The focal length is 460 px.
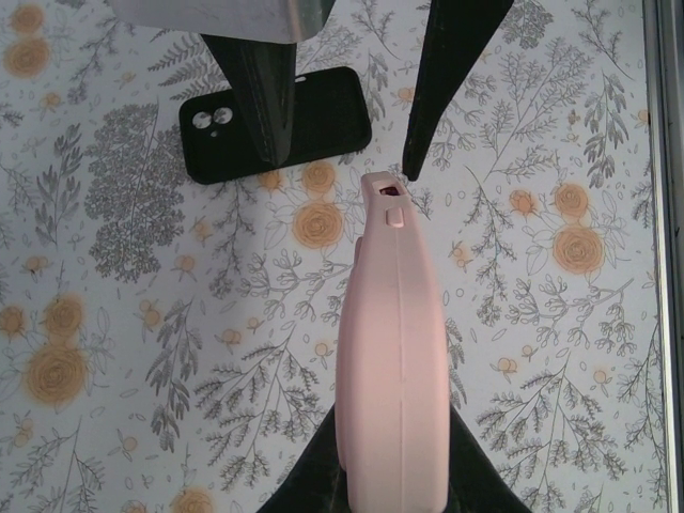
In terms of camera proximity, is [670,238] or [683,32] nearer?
[670,238]

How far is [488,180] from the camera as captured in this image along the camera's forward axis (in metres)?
0.364

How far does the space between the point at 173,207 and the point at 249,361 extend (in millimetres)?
138

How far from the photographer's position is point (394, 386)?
0.062 m

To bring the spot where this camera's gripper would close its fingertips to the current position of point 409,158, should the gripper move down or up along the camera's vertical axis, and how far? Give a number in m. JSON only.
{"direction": "up", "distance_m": 0.071}

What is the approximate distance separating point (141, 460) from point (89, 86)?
1.020ft

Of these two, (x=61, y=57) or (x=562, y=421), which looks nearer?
(x=562, y=421)

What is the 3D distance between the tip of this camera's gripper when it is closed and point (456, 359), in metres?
0.251

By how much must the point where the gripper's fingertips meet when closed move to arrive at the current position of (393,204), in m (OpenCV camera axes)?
(0.000, -0.045, -0.003)

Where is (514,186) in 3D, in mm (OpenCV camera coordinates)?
(139, -56, 360)

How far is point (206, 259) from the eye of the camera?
368 mm

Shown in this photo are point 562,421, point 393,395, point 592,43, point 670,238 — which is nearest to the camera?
point 393,395

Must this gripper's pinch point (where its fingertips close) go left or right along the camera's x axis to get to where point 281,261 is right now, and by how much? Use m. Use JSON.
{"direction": "left", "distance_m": 0.056}

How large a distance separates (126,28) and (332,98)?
20.3 cm

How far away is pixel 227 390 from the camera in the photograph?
341 mm

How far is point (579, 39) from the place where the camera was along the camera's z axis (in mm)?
389

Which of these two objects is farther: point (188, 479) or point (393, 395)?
point (188, 479)

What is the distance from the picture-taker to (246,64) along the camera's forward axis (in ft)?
0.502

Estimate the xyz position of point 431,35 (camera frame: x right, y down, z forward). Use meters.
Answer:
(0.026, -0.065, 0.133)

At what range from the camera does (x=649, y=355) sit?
31.9 cm

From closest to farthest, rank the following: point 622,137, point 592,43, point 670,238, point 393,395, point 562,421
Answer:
point 393,395 → point 562,421 → point 670,238 → point 622,137 → point 592,43

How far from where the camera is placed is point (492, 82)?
386 millimetres

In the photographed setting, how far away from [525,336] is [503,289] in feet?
0.124

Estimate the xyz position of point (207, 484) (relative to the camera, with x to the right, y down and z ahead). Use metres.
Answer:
(-0.092, 0.157, 0.326)

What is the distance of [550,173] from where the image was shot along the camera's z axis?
36.0 centimetres

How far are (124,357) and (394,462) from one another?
341 mm

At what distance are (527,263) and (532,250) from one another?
0.011m
